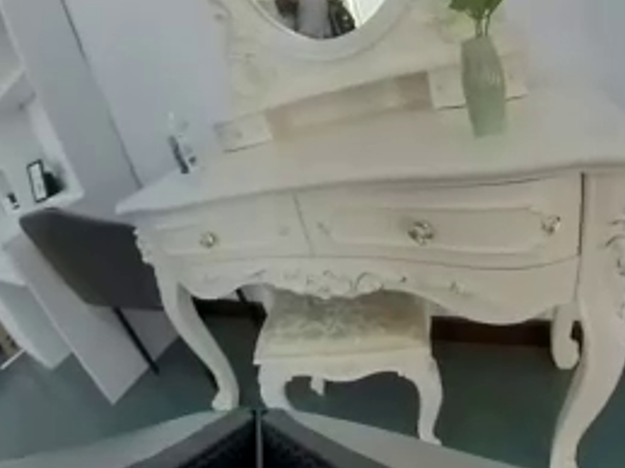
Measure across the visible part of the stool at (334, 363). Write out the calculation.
True size ≈ 36.4 cm
Endpoints: (254, 360), (435, 367)
Size in pixels = √((435 - 254)² + (367 - 360)²) = 181 px
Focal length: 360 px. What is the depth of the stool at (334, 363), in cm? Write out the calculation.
Distance from the camera = focal length · true size / size in pixels = 360 · 36.4 / 181 = 72.4 cm
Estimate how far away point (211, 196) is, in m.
0.644
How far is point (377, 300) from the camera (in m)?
0.734
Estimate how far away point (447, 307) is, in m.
0.508
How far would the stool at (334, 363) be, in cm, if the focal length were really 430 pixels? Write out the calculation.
Distance from the camera = focal length · true size / size in pixels = 430 · 36.4 / 181 = 86.5 cm
